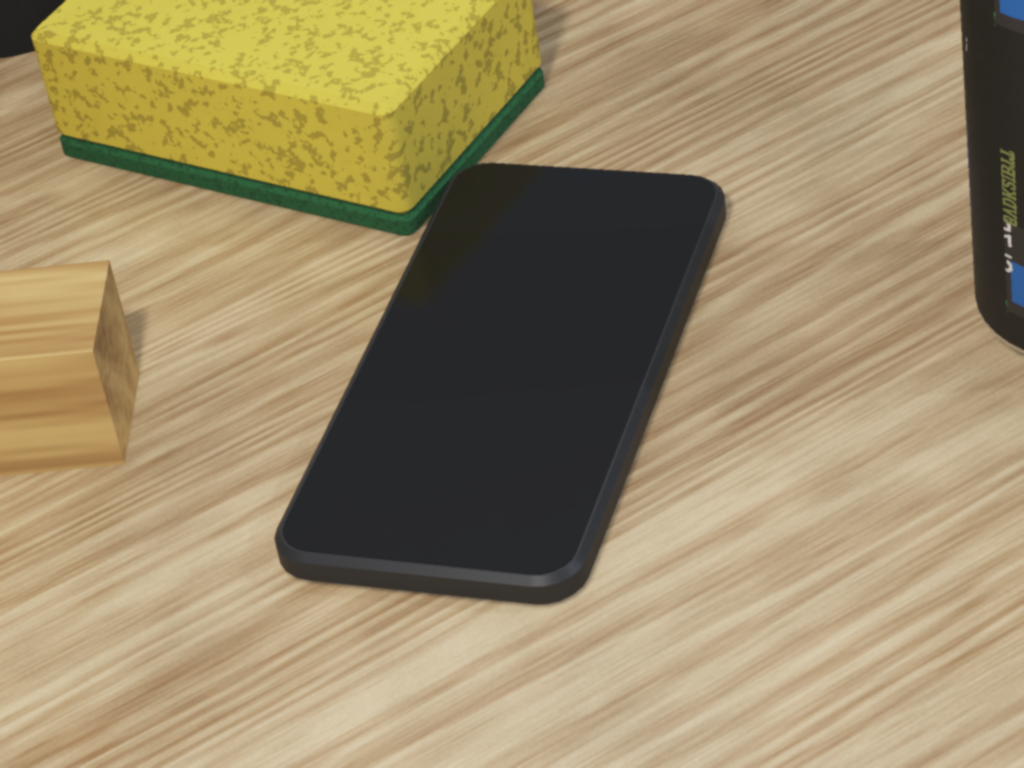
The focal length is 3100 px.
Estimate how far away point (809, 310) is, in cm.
70.1
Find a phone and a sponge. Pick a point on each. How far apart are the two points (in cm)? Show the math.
Phone: pixel (506, 385), depth: about 68.2 cm
Sponge: pixel (293, 95), depth: about 73.1 cm
Offset in the image plane: about 8.5 cm
Depth offset = 73.1 - 68.2 = 4.9 cm
Distance = sqrt(offset in the image plane^2 + depth offset^2) = sqrt(8.5^2 + 4.9^2) = 9.8 cm
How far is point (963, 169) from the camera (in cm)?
73.4
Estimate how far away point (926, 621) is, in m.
0.620
